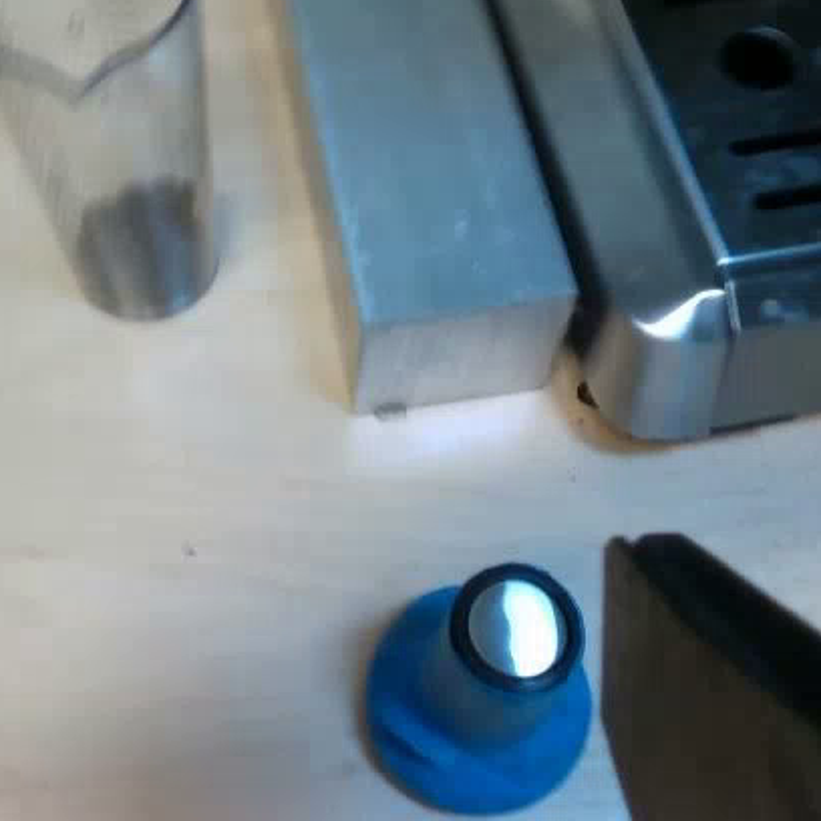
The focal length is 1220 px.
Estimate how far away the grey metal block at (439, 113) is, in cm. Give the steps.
Physical span ≈ 5.1 cm
Edge pixels: (311, 138), (515, 99)
Span in pixels = √((515 - 311)² + (138 - 99)²) = 208 px
Distance = focal length × physical span / span in pixels = 1220 × 5.1 / 208 = 29.9 cm
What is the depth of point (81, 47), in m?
0.300
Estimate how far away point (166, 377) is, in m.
0.323
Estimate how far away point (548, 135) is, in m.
0.295
